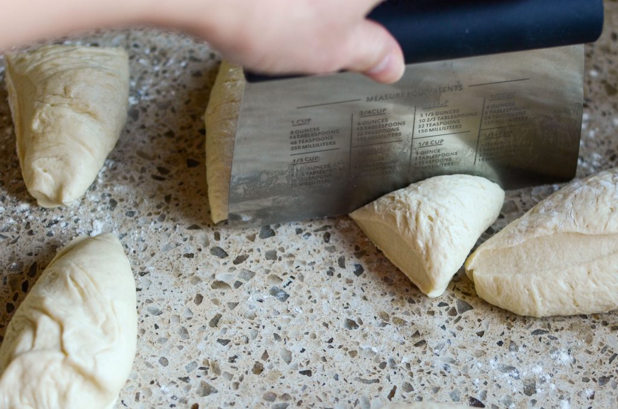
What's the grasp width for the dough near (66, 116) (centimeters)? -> 5.2
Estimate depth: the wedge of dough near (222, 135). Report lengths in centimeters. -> 44.2
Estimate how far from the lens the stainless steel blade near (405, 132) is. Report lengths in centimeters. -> 42.5
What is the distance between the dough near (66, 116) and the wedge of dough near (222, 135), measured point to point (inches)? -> 2.8
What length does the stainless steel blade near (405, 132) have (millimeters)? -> 152
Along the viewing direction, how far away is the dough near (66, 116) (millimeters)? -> 447
